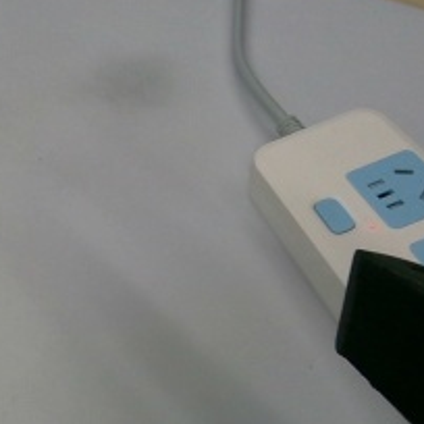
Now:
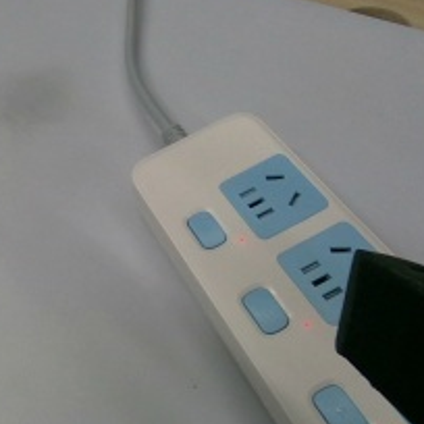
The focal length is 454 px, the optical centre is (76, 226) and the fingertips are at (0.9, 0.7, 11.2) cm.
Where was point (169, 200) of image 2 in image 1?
[294, 185]
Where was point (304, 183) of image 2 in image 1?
out of view
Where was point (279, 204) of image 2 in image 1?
[409, 197]
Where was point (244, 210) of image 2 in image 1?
[373, 200]
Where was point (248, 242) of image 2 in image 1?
[379, 230]
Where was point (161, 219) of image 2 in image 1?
[286, 202]
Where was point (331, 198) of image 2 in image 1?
out of view
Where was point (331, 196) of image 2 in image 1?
out of view
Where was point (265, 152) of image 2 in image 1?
[392, 147]
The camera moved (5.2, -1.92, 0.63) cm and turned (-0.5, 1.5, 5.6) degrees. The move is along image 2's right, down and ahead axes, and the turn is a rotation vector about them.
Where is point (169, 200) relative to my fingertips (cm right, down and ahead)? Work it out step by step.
Same point in image 1: (294, 185)
Lens distortion: small
Corrected for the turn = (294, 185) rotated by (0.5, -1.5, -5.6) degrees = (275, 161)
Parallax in x = 275 − 169 = 106 px
Pixels from centre = 275 − 76 = 199 px
Depth = (focal length × move right − pixels from centre × move ahead) ÷ parallax = (454 × 5.2 − 199 × 0.63) ÷ 106 = (2360.8 − 125.37) ÷ 106 = 2235.43 ÷ 106 = 21.1 cm
Right of the camera = (x − centre x) × depth ÷ focal length = (169 − 76) × 21.1 ÷ 454 = 4.3 cm
Down from the camera = (y − centre y) × depth ÷ focal length = (200 − 226) × 21.1 ÷ 454 = -1.2 cm
Offset = (right, down, depth) − fingertips = (4.3, -1.2, 21.1) − (0.9, 0.7, 11.2) = (3.4, -1.9, 9.9) cm
Between the fingers? no
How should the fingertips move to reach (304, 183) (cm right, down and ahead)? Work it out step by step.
Same point in image 1: out of view, so can't triangulate
Depth by eye ≈ 19.7 cm
Right of the camera = (x − centre x) × depth ÷ focal length = (304 − 76) × 19.7 ÷ 454 = 9.9 cm
Down from the camera = (y − centre y) × depth ÷ focal length = (183 − 226) × 19.7 ÷ 454 = -1.9 cm
Offset = (right, down, depth) − fingertips = (9.9, -1.9, 19.7) − (0.9, 0.7, 11.2) = (9.0, -2.6, 8.5) cm
Between the fingers? no
